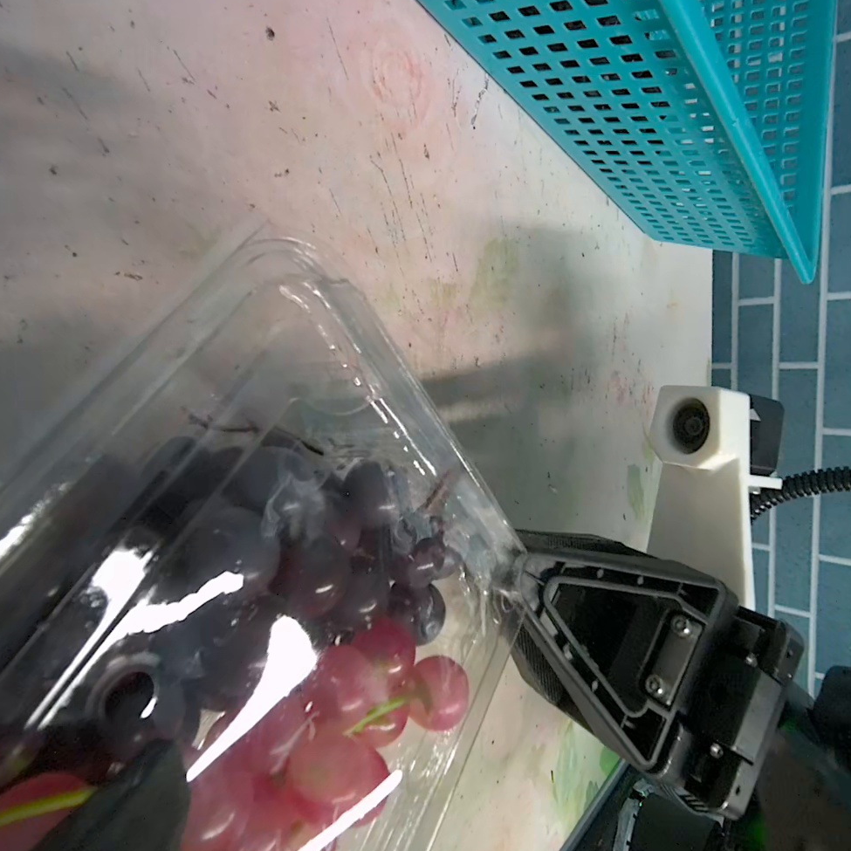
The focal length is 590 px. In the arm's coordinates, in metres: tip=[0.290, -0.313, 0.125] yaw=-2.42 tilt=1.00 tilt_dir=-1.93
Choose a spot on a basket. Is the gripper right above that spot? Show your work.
Basket: pixel (632, 76)
Going straight down, the gripper lands at: (146, 594)
Gap right in the picture ≈ 0.155 m
Gap up in the picture ≈ 0.164 m
Picture right, in the arm's axes = (cos(yaw), sin(yaw)) = (cos(-2.42), sin(-2.42)) = (-0.751, -0.661)
Picture up, in the arm's axes = (-sin(yaw), cos(yaw)) = (0.661, -0.751)
Move = gap right × picture right + gap up × picture up = 0.155 × (-0.751, -0.661) + 0.164 × (0.661, -0.751) = (-0.008, -0.226) m
Goal = tip + move = (0.290, -0.313) + (-0.008, -0.226) = (0.282, -0.539) m
Distance to move = √((-0.008)² + (-0.226)²) = 0.226 m
Lined up (within 0.02 m)? 0.226 ≥ 0.02, so no
